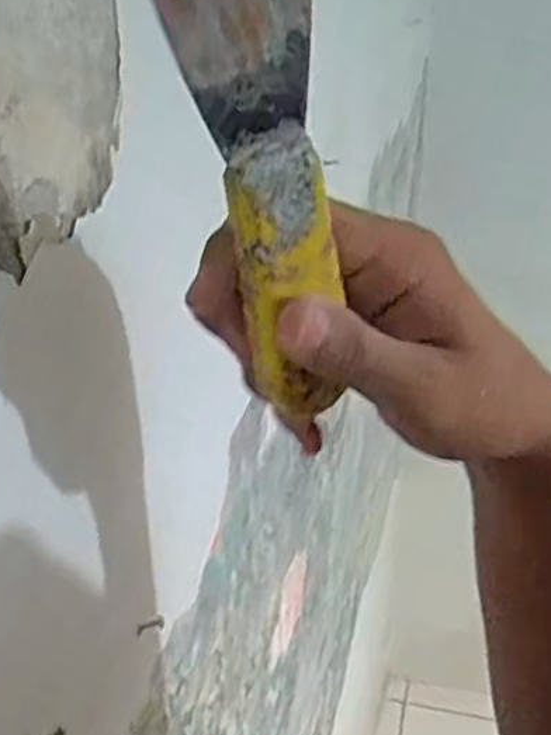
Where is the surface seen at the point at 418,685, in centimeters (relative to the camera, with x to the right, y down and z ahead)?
(38.0, 85.3, 239.4)

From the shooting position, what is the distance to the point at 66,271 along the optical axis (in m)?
0.335

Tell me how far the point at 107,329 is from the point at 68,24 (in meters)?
0.123

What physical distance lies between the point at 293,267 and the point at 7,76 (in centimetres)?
10.9

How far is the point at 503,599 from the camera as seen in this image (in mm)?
380

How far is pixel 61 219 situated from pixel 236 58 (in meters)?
0.119

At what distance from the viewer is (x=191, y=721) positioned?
22.82 inches

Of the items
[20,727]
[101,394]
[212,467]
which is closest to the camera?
[20,727]

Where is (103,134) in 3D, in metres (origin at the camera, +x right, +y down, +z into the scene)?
(-0.068, -0.091, 0.350)

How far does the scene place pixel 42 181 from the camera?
1.004 ft

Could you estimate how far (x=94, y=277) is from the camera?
0.356 m

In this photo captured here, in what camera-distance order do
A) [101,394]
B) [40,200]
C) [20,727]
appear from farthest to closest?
1. [101,394]
2. [20,727]
3. [40,200]

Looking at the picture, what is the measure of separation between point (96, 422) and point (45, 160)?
0.121 metres

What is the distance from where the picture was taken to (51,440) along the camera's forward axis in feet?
1.117

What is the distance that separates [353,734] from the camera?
2343 millimetres

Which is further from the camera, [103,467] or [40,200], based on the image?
[103,467]

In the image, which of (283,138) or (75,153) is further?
(75,153)

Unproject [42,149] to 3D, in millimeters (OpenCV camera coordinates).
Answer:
(-80, -75, 306)

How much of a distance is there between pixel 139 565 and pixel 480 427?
21.9 centimetres

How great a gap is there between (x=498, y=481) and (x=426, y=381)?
0.082 metres

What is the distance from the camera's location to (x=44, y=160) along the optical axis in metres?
0.309

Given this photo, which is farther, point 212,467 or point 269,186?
point 212,467

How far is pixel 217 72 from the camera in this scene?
0.227 m
